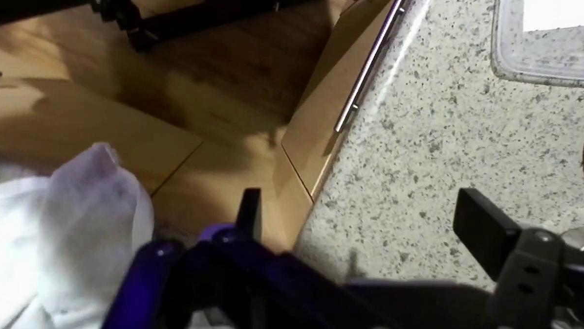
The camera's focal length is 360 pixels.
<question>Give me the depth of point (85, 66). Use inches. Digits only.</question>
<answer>46.3</answer>
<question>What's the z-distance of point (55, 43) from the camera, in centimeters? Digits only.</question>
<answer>115.3</answer>
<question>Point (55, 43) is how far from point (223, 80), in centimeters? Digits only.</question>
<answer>54.1</answer>
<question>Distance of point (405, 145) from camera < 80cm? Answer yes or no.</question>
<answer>yes</answer>
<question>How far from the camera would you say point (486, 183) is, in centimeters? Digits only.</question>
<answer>41.2</answer>
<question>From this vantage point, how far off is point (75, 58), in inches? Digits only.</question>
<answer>46.0</answer>
